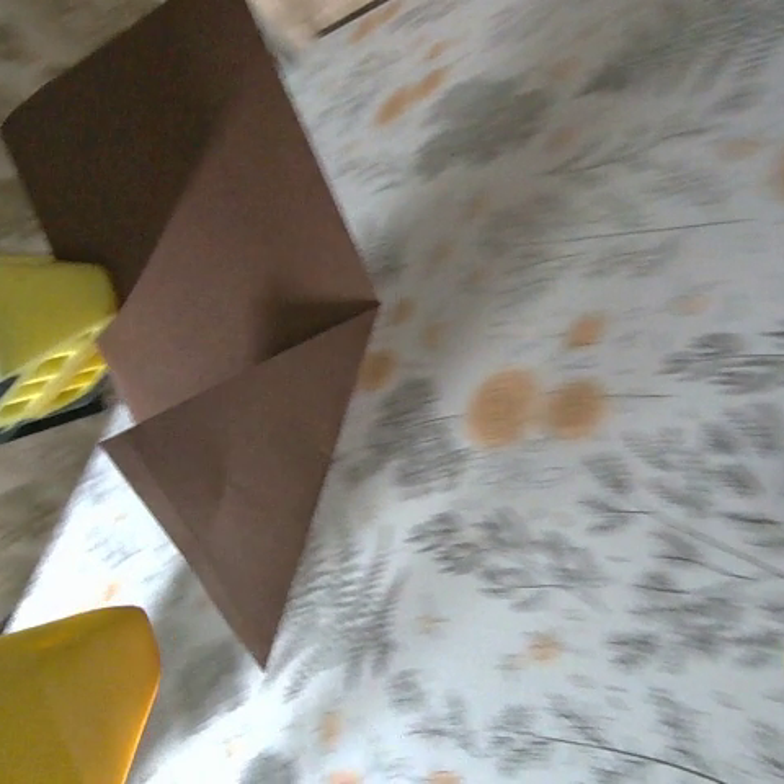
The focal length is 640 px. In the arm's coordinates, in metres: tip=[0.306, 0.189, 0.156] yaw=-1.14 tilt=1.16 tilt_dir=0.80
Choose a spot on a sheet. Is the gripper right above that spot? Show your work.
Sheet: pixel (224, 329)
Spot straight below the gripper: (780, 719)
Gap right in the picture ≈ -0.082 m
Gap up in the picture ≈ 0.096 m
Picture right, in the arm's axes = (cos(yaw), sin(yaw)) = (cos(-1.14), sin(-1.14)) = (0.418, -0.909)
Picture up, in the arm's axes = (-sin(yaw), cos(yaw)) = (0.909, 0.418)
Move = gap right × picture right + gap up × picture up = -0.082 × (0.418, -0.909) + 0.096 × (0.909, 0.418) = (0.053, 0.115) m
Target = tip + move = (0.306, 0.189) + (0.053, 0.115) = (0.359, 0.304) m
Length of the move = √(0.053² + 0.115²) = 0.127 m
Lined up (within 0.02 m)? 0.127 ≥ 0.02, so no
